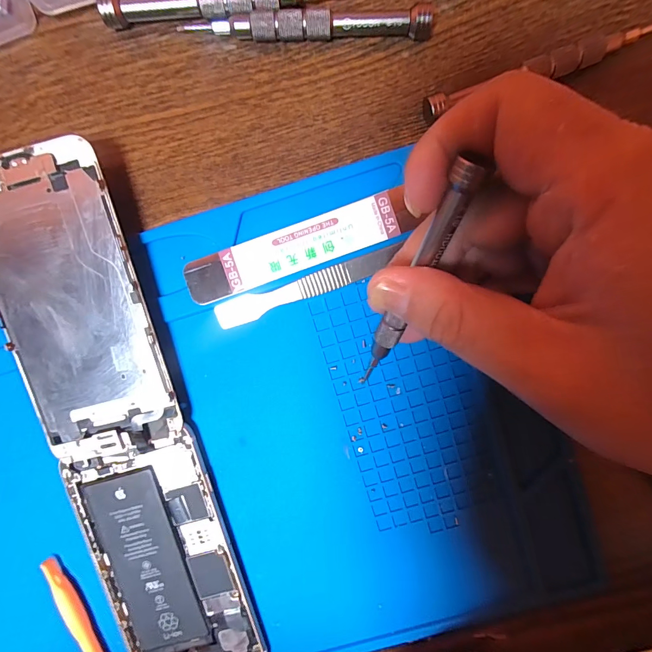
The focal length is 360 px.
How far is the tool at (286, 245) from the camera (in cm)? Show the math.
Edges: (188, 288), (405, 208)
Actual size across the view ≈ 10.3 cm
Apparent size = √((405 − 188)² + (288 − 208)²) = 231 px
Depth = focal length × actual size ÷ apparent size = 360 × 10.3 ÷ 231 = 16.1 cm
